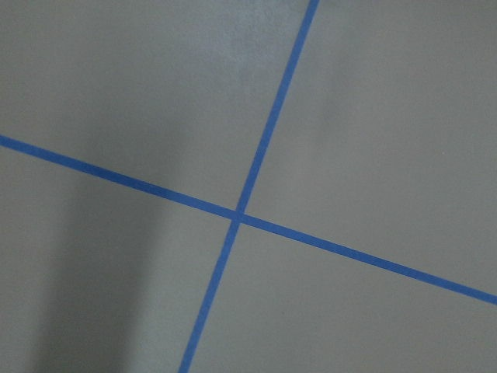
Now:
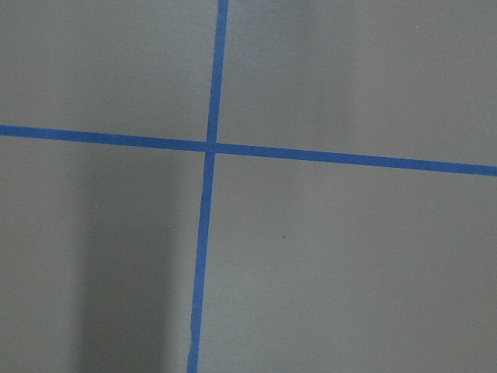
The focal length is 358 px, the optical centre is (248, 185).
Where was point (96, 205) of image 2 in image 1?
[118, 247]
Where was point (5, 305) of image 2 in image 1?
[3, 325]
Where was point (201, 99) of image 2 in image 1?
[240, 171]
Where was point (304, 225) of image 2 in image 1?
[304, 307]
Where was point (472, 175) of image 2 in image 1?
[458, 293]
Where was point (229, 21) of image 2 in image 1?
[283, 107]
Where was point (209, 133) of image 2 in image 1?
[239, 203]
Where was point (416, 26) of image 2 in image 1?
[442, 152]
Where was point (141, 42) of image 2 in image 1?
[199, 105]
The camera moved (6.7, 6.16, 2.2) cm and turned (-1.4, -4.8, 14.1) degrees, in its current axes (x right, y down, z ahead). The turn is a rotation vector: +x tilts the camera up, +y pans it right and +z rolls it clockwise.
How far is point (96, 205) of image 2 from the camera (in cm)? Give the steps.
Same point in image 1: (118, 247)
Lens distortion: small
Corrected for the turn = (118, 247) rotated by (1.4, 4.8, -14.1) degrees = (168, 262)
Parallax in x = 168 - 96 = 72 px
Pixels from centre = 168 - 248 = -80 px
Depth = (focal length · move right - pixels from centre · move ahead) / parallax = (358 · 6.7 - (-80) · 2.2) / 72 = (2398.6 - (-176)) / 72 = 2574.6 / 72 = 35.8 cm
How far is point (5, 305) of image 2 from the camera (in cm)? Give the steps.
Same point in image 1: (3, 325)
Lens distortion: small
Corrected for the turn = (3, 325) rotated by (1.4, 4.8, -14.1) degrees = (84, 357)
Parallax in x = 84 - 5 = 79 px
Pixels from centre = 84 - 248 = -164 px
Depth = (focal length · move right - pixels from centre · move ahead) / parallax = (358 · 6.7 - (-164) · 2.2) / 79 = (2398.6 - (-360.8)) / 79 = 2759.4 / 79 = 34.9 cm
